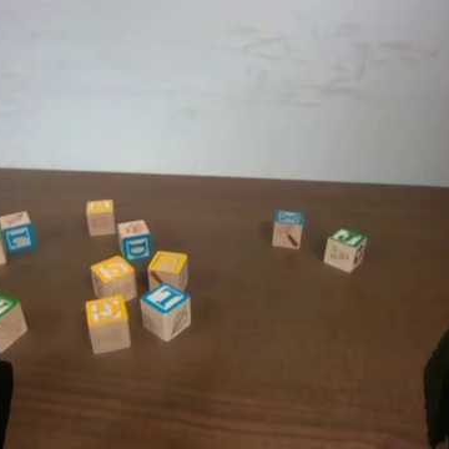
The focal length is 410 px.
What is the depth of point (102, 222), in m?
0.473
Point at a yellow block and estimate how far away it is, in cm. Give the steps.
Location: (107, 307)
Edge pixels: (86, 315), (125, 307)
Size in the image = sqrt((125 - 86)^2 + (315 - 307)^2) = 40 px
Real size ≈ 3.1 cm
Depth = focal length * real size / size in the image = 410 * 3.1 / 40 = 31.8 cm
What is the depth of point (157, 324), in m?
0.331
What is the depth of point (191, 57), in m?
0.549
